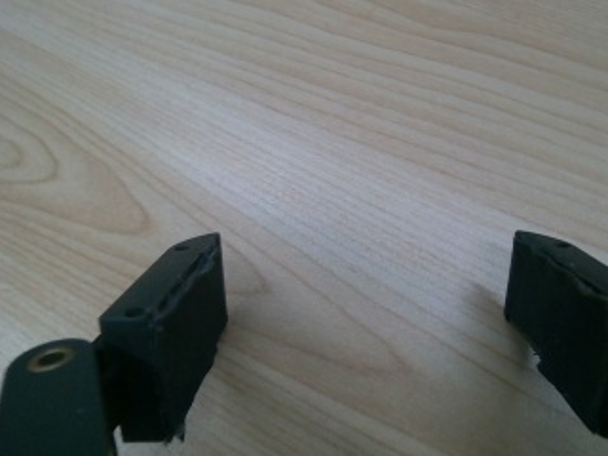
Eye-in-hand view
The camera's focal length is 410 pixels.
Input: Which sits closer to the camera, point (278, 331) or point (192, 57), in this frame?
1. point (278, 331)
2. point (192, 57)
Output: 1
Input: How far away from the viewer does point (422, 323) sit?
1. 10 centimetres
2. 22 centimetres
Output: 1
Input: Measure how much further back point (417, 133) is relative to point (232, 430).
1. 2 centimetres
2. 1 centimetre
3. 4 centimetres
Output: 3
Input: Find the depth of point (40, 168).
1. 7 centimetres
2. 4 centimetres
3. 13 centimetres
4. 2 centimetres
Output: 3
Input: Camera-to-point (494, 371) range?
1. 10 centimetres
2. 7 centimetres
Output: 1
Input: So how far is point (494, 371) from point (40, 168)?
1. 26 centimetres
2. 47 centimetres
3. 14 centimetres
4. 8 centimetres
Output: 3
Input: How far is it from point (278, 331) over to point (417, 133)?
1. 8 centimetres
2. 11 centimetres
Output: 1
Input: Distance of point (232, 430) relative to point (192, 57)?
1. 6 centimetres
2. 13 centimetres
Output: 2
